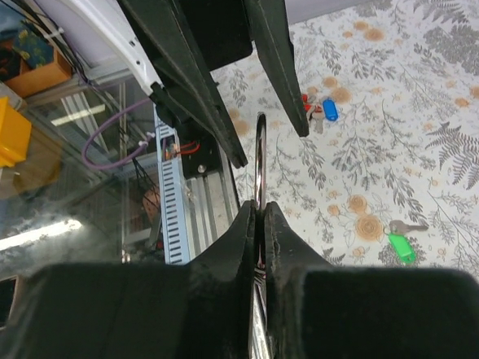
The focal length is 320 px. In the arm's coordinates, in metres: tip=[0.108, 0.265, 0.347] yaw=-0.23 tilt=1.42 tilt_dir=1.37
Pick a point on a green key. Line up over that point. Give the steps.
Green key: pixel (401, 244)
Spot straight below the gripper: (307, 307)
Offset right in the picture ≈ 0.139 m
Offset up in the picture ≈ 0.079 m
Picture right, in the arm's axes = (cos(yaw), sin(yaw)) = (cos(-0.23), sin(-0.23)) = (0.974, -0.228)
Picture up, in the arm's axes = (-sin(yaw), cos(yaw)) = (0.228, 0.974)
Move = offset right * picture right + offset up * picture up = 0.139 * (0.974, -0.228) + 0.079 * (0.228, 0.974) = (0.153, 0.045) m
Target = tip + move = (0.108, 0.265) + (0.153, 0.045) = (0.261, 0.310) m
Distance to move = sqrt(0.153^2 + 0.045^2) = 0.159 m
Lined up already (within 0.02 m)? 0.159 >= 0.02, so no
